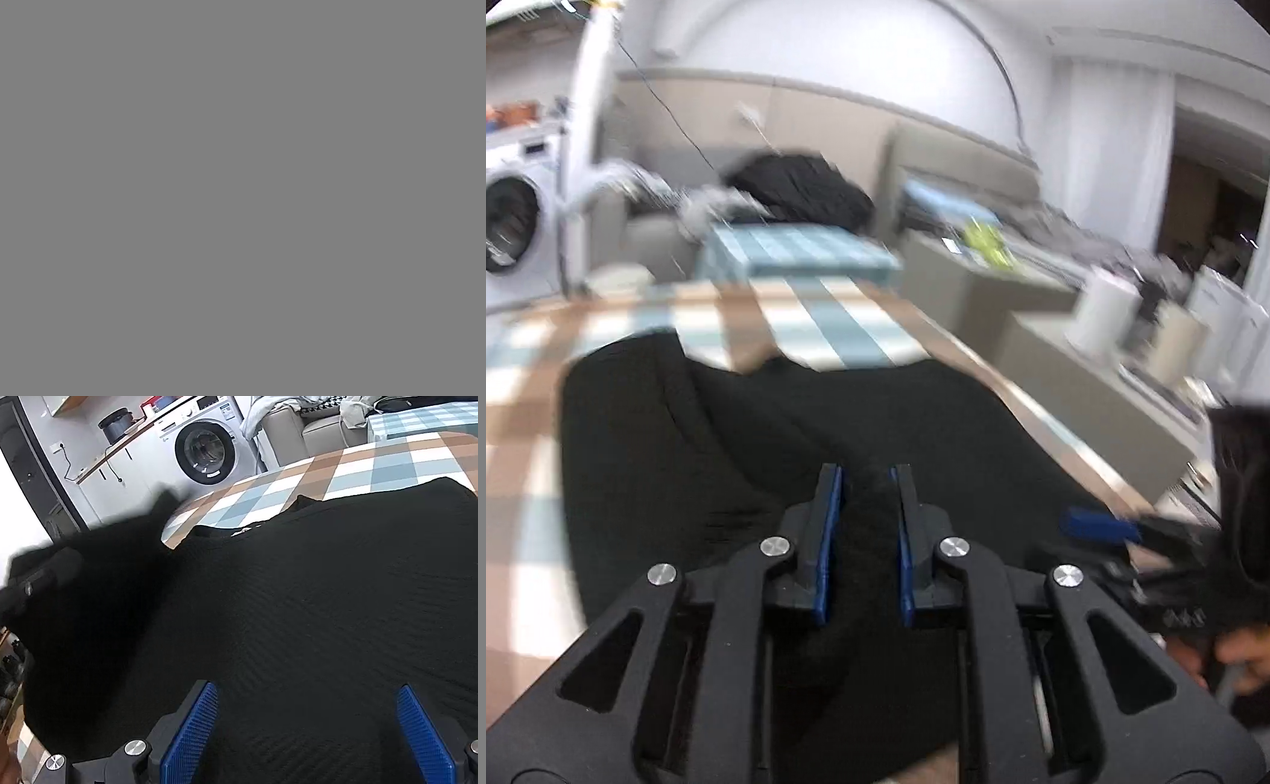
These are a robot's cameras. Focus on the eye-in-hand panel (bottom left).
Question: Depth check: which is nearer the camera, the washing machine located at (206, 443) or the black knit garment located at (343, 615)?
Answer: black knit garment

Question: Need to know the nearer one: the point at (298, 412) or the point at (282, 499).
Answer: point at (282, 499)

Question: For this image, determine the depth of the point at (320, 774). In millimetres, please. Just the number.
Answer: 131

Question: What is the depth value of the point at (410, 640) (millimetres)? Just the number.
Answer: 166

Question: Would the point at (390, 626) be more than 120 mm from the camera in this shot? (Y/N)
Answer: Y

